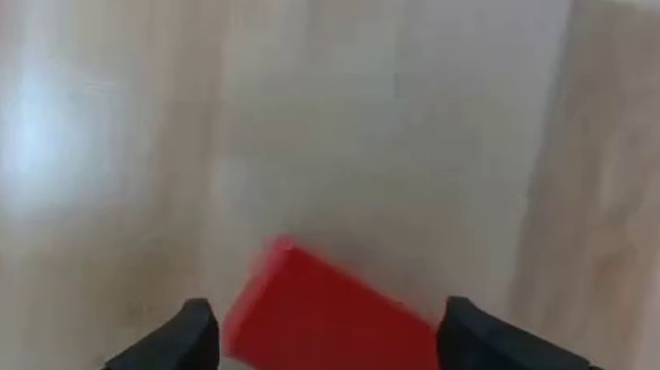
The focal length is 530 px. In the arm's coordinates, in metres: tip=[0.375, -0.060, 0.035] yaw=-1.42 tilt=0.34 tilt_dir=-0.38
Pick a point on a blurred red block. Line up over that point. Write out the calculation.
Blurred red block: at (340, 343)
Going straight down, the gripper lands at: (312, 315)
Error right in the picture ≈ 0.007 m
Error up in the picture ≈ -0.007 m
Picture right, in the arm's axes = (cos(yaw), sin(yaw)) = (cos(-1.42), sin(-1.42)) = (0.150, -0.989)
Picture up, in the arm's axes = (-sin(yaw), cos(yaw)) = (0.989, 0.150)
Move = error right * picture right + error up * picture up = 0.007 * (0.150, -0.989) + (-0.007) * (0.989, 0.150) = (-0.006, -0.008) m
New position = tip + move = (0.375, -0.060) + (-0.006, -0.008) = (0.369, -0.068) m
Length of the move = sqrt((-0.006)^2 + (-0.008)^2) = 0.010 m
Lined up before the move (within 0.02 m)? 0.010 < 0.02, so yes
